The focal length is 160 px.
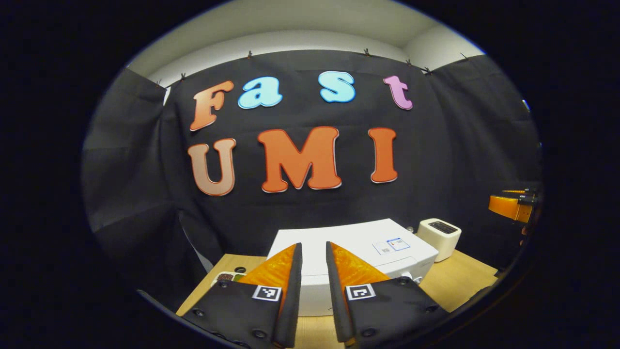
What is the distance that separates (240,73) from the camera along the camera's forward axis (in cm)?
61.8

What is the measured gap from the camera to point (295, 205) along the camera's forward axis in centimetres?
70.6

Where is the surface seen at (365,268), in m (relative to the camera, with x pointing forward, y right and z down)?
(0.090, 0.041, 0.077)

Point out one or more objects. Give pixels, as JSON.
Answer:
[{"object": "microwave oven", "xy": [358, 252]}]

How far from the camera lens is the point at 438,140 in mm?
701

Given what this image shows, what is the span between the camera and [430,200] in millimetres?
734

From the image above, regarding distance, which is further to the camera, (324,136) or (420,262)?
(324,136)

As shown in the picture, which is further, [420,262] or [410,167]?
[410,167]

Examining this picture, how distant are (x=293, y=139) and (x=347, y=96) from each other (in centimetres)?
37.8

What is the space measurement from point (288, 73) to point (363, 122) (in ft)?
1.602

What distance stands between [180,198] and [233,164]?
47.5 centimetres

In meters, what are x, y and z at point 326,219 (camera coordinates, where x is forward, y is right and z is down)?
(0.719, 0.080, 0.235)

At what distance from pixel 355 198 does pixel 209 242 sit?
0.966 meters

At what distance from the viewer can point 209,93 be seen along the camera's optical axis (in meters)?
0.613

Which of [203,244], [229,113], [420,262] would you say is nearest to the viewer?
[420,262]

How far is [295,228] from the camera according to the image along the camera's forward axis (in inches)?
28.51

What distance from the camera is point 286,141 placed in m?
0.663

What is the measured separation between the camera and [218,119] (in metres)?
0.635
